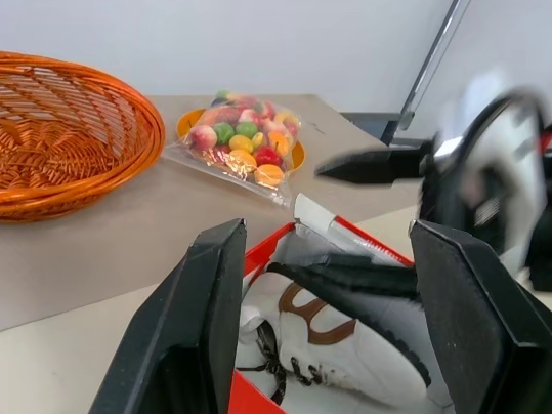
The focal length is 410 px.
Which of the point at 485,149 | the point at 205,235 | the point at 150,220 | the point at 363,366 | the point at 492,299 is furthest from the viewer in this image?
the point at 150,220

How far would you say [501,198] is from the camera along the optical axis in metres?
0.161

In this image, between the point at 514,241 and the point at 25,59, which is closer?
the point at 514,241

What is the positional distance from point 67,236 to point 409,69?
81.8 centimetres

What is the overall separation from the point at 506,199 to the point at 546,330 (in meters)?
0.116

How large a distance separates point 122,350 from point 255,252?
251 mm

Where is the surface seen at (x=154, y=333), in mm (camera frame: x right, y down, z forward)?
(-19, 20, 63)

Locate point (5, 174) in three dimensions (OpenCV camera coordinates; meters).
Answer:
(-0.237, -0.028, 0.365)

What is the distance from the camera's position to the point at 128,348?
6.3cm

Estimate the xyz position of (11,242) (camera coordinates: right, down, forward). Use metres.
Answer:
(-0.206, 0.028, 0.323)

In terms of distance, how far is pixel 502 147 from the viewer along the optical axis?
0.503 feet

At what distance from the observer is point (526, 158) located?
0.155 m

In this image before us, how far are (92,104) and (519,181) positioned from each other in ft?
1.326

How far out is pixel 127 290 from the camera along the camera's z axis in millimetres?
316

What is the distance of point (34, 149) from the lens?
0.398 metres

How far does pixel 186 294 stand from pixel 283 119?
0.458m

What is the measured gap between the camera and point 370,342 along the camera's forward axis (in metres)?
0.238

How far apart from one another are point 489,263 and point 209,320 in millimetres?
51

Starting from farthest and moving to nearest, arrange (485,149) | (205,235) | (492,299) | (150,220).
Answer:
(150,220) → (485,149) → (205,235) → (492,299)

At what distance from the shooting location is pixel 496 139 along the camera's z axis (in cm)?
15.2

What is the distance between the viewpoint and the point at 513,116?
0.150 m

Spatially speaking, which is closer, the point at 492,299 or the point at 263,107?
the point at 492,299

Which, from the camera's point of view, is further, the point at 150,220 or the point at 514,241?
the point at 150,220
